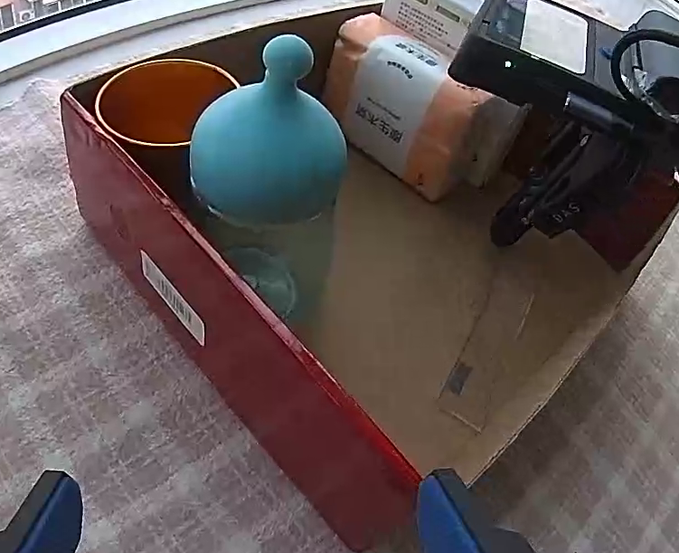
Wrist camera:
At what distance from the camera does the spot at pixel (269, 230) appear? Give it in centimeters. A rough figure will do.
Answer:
approximately 22 cm
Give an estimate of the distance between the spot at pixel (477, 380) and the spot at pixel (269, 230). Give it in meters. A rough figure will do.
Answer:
approximately 0.15 m
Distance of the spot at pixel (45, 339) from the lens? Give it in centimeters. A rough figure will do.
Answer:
approximately 25 cm
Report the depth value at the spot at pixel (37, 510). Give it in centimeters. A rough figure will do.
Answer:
approximately 8 cm
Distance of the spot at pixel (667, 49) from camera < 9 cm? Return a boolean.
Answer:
false
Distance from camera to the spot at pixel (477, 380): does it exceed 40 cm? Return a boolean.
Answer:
false
